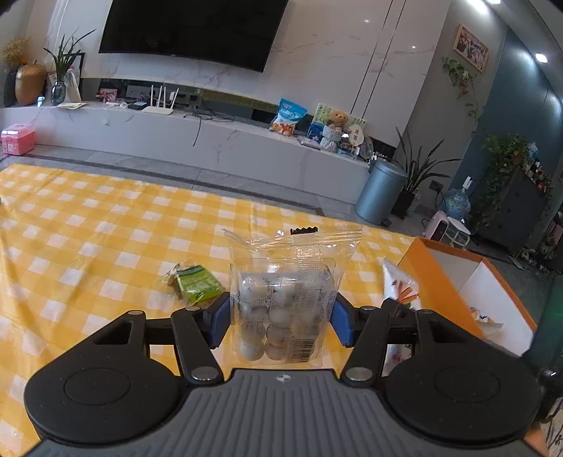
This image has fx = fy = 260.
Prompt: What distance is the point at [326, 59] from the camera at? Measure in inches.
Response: 58.4 in

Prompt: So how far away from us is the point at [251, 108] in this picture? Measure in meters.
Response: 1.648 m

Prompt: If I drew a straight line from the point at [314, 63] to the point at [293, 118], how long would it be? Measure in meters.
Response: 0.429 m

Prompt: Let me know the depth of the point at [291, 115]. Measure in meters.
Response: 1.649 m

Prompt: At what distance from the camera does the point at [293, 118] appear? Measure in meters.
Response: 1.662 m

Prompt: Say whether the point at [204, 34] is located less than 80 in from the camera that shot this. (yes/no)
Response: yes

